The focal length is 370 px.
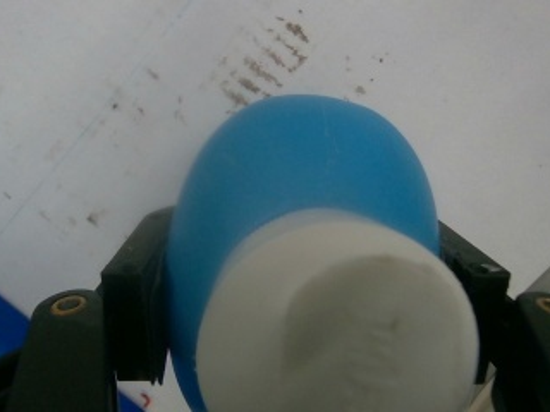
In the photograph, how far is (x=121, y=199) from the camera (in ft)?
0.789

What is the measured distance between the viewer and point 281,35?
235mm

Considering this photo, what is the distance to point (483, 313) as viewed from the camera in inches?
3.12

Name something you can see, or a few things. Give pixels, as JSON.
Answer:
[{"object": "bottle", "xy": [306, 172]}]

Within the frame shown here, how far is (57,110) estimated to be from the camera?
229mm

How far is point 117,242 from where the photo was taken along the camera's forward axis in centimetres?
24.4

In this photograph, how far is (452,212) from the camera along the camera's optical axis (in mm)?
262

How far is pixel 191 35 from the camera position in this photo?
230 mm

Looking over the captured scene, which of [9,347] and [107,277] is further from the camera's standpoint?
[9,347]

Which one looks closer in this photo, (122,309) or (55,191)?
(122,309)

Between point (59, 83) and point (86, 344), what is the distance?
0.224 metres

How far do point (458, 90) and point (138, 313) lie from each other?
250 mm

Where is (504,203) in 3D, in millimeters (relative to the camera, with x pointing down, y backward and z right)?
(-2, -264, 156)

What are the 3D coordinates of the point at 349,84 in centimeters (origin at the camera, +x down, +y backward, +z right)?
(-7.8, -24.3, 4.7)

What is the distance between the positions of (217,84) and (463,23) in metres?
0.161

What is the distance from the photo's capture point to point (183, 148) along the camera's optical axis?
0.239 m

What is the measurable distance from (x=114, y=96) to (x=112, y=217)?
0.078m

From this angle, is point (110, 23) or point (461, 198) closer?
point (110, 23)
